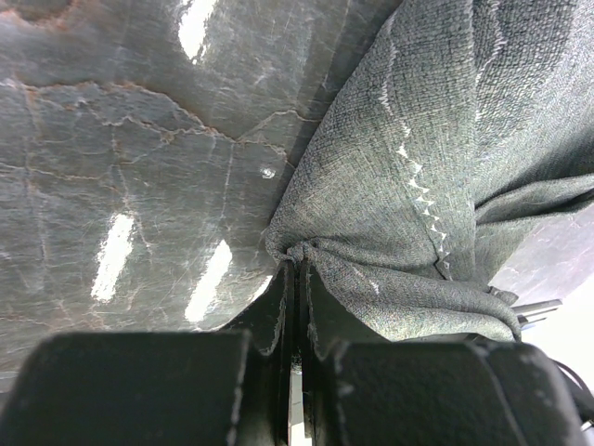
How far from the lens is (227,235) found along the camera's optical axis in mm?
136

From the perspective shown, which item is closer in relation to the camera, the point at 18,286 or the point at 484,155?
the point at 18,286

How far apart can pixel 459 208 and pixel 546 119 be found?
2.60 inches

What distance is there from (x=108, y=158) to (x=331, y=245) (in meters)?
0.093

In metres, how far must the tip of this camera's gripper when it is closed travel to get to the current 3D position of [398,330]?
0.057

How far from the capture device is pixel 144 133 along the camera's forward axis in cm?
9.5

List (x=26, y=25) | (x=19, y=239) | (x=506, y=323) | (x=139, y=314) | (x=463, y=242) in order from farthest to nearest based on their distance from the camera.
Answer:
(x=506, y=323) > (x=463, y=242) > (x=139, y=314) > (x=19, y=239) > (x=26, y=25)

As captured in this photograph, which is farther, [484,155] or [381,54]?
[484,155]

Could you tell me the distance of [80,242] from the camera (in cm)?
10.8

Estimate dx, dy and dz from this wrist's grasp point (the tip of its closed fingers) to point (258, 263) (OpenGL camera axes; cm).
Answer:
(-1.7, 0.2, -0.7)

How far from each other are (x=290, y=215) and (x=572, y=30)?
136 millimetres

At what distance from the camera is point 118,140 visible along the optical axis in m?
0.093

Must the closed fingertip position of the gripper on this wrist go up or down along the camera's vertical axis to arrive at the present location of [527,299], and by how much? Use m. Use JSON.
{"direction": "down", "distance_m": 0.089}

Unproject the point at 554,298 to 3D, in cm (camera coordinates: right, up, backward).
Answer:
(45.1, -13.3, -64.3)

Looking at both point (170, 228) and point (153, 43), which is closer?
point (153, 43)

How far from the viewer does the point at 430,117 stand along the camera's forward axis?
0.132 metres

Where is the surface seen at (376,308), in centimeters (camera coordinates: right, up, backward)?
(3.2, -3.7, -15.8)

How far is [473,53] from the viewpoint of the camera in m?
0.130

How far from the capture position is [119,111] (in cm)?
8.9

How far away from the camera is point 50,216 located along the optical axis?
0.098m

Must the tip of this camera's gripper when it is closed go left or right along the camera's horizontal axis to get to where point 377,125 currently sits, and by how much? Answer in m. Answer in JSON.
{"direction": "right", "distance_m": 0.028}

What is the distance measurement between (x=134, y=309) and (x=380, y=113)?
0.381ft

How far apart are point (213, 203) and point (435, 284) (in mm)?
126

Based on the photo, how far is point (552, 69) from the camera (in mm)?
158

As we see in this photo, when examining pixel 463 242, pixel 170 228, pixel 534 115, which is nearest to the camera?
pixel 170 228

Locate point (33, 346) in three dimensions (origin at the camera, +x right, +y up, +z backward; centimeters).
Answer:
(-9.5, -4.3, -12.7)
